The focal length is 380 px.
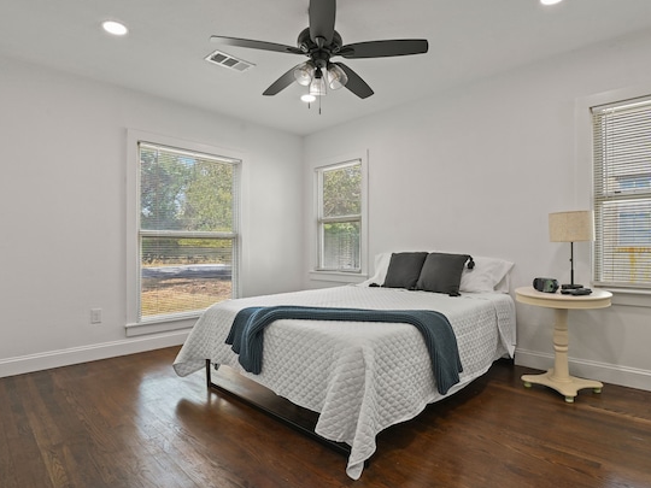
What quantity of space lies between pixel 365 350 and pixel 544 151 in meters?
2.55

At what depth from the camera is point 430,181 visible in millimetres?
4000

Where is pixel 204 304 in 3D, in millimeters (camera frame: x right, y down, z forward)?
(-1421, 711, 4513)

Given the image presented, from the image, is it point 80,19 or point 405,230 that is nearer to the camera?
point 80,19

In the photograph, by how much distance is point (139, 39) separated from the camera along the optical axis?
2.96 metres

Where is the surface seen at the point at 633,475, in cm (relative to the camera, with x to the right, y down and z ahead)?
(142, 107, 170)

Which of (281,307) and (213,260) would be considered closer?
(281,307)

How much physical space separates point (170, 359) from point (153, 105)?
8.53 feet

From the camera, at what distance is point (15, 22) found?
2.76 m

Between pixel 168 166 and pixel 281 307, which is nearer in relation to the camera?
pixel 281 307

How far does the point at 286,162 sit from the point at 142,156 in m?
1.88

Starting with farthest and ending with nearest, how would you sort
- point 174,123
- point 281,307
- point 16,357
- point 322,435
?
point 174,123, point 16,357, point 281,307, point 322,435

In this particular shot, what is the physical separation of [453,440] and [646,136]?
265cm

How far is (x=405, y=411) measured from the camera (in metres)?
1.96

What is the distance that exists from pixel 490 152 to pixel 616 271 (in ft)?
4.77

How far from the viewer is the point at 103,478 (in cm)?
175

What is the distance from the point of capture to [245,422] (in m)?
2.31

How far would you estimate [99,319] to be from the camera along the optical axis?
369 cm

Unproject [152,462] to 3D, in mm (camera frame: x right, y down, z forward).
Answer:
(-847, 1071, 1880)

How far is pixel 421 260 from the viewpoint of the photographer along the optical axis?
372 cm

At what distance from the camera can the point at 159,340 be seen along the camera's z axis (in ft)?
13.3

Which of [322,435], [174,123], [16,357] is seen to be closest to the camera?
[322,435]

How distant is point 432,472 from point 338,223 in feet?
11.9
